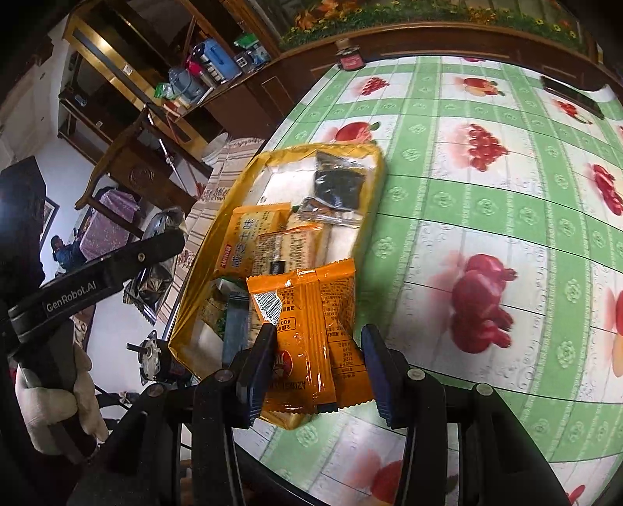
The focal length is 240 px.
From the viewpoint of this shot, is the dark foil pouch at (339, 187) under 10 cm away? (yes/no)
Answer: No.
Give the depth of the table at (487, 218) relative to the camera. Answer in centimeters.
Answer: 18.8 cm.
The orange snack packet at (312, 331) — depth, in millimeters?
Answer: 105 mm.
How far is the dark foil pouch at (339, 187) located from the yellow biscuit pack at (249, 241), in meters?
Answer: 0.111 m.
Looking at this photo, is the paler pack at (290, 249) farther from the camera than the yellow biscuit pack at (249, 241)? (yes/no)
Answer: No.
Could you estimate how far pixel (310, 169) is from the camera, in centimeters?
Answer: 30.8 cm.
